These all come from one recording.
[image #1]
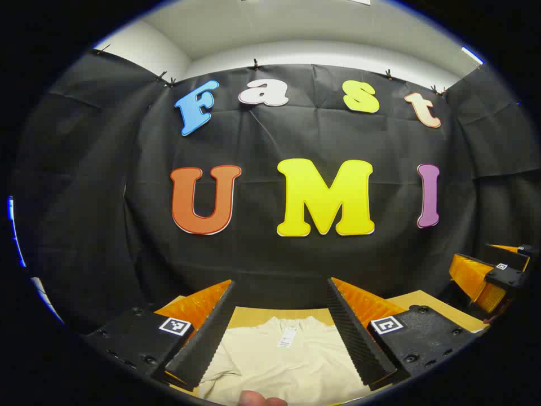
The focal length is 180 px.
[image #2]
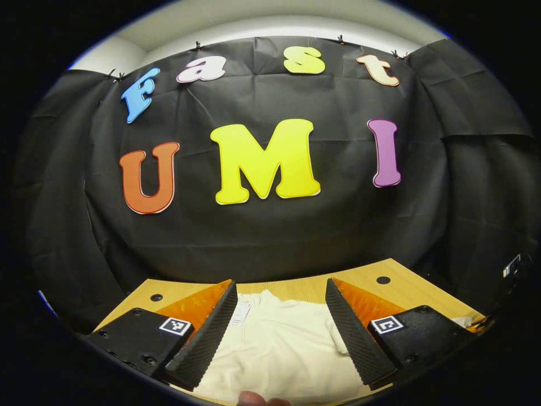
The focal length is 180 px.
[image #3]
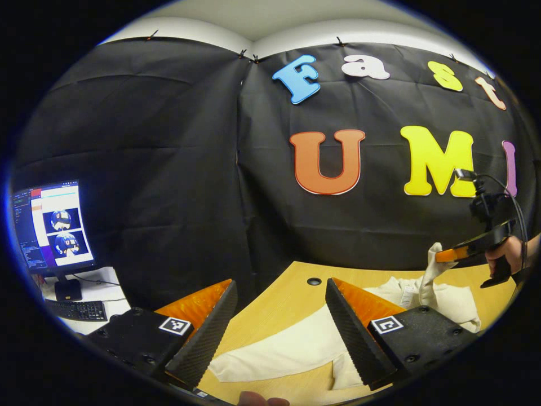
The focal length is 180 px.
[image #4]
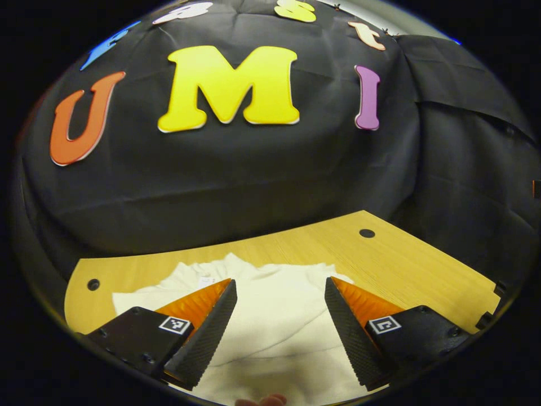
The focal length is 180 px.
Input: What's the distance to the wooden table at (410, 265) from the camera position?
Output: It's 32.9 cm away.
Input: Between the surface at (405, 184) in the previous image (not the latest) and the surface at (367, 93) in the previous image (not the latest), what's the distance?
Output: The distance is about 46.4 cm.
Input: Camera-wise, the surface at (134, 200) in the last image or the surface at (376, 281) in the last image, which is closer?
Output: Going with the surface at (376, 281) in the last image.
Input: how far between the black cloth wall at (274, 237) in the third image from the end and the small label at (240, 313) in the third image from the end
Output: I get 31.0 cm.
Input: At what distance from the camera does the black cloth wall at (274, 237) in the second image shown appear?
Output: The black cloth wall at (274, 237) in the second image shown sits about 61.2 cm away.
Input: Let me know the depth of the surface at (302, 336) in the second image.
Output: Close to 29.8 cm.
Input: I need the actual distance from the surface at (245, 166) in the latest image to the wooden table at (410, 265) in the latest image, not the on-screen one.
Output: It comes to 52.3 cm.
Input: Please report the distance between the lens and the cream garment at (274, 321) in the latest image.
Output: It's about 22.5 cm away.
